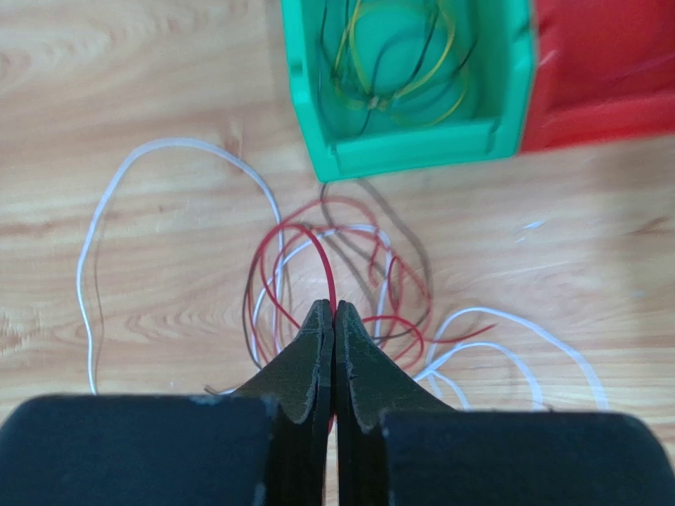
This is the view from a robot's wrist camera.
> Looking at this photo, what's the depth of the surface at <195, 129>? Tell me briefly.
Seen from the camera, the surface at <195, 129> lies at a depth of 0.325 meters.
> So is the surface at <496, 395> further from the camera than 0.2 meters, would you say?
yes
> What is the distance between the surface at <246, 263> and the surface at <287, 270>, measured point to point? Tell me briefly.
The 3D distance between the surface at <246, 263> and the surface at <287, 270> comes to 0.030 meters.
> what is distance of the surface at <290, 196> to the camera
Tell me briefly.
The estimated depth of the surface at <290, 196> from the camera is 0.321 meters.
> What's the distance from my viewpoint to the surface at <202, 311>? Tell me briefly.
Looking through the camera, the surface at <202, 311> is about 0.336 meters away.
